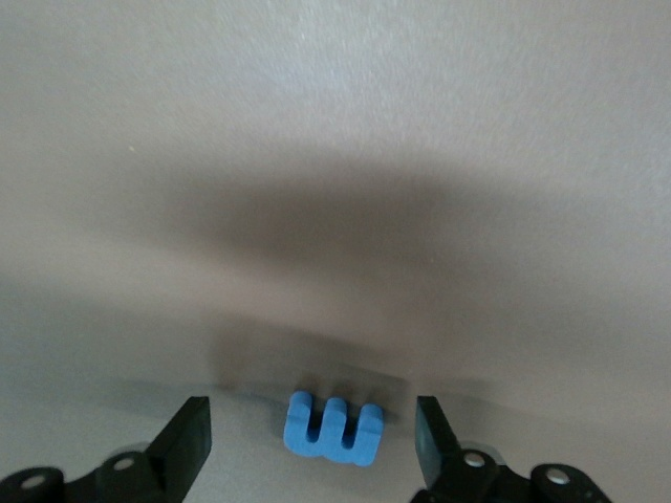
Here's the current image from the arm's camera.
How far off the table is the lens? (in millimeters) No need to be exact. 131 mm
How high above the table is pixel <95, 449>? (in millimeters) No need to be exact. 0 mm
